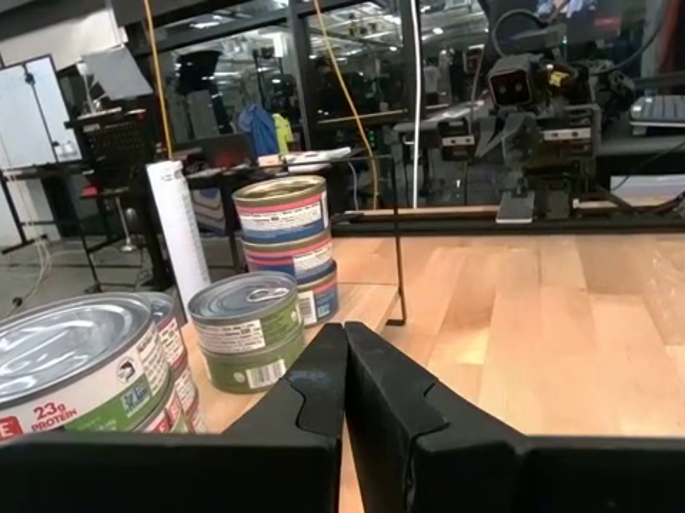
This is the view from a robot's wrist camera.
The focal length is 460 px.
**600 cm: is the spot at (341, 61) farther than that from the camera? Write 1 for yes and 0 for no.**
0

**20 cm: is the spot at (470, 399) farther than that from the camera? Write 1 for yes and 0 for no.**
1

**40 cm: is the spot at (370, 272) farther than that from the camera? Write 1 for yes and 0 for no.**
1

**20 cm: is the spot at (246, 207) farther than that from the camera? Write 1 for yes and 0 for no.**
1

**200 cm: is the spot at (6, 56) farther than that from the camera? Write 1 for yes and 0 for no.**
1

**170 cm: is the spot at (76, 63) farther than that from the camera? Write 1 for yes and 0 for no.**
1

